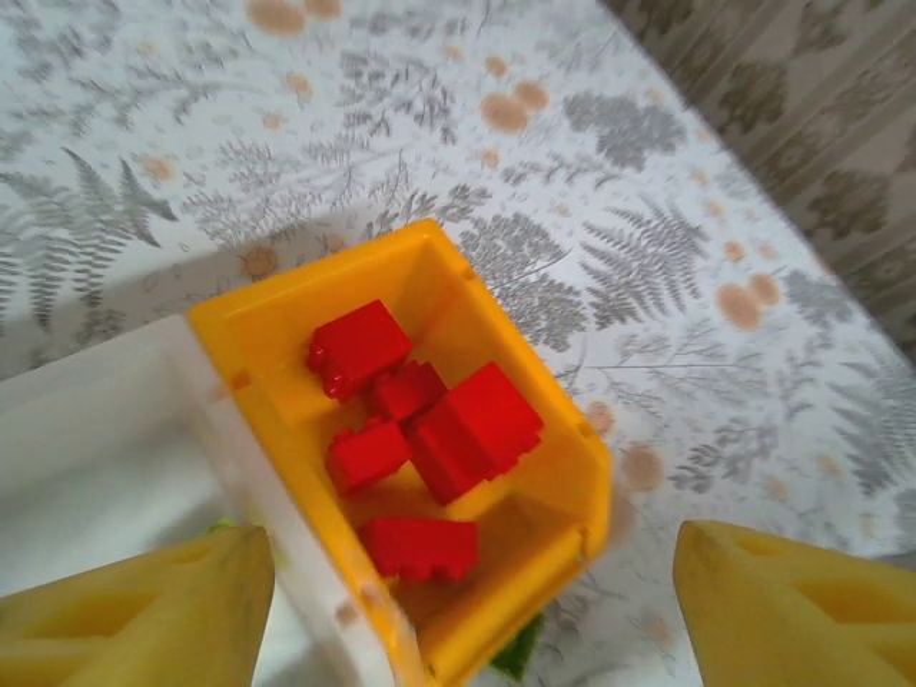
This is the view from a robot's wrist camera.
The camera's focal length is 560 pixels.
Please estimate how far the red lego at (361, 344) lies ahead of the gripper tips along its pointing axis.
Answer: Approximately 7.0 in.
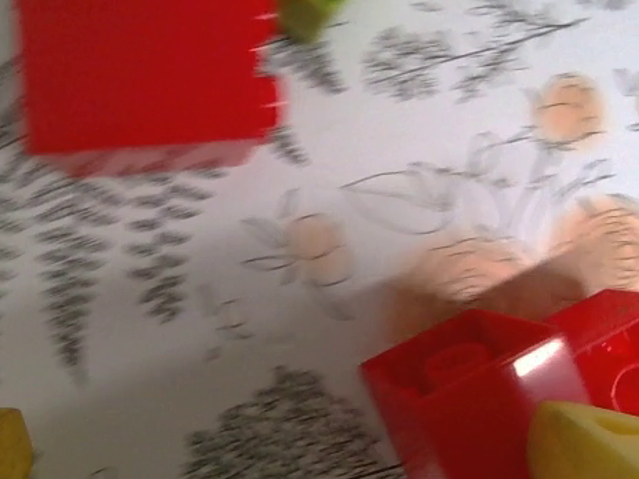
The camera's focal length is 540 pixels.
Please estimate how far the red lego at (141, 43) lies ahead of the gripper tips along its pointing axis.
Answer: Approximately 0.9 in.
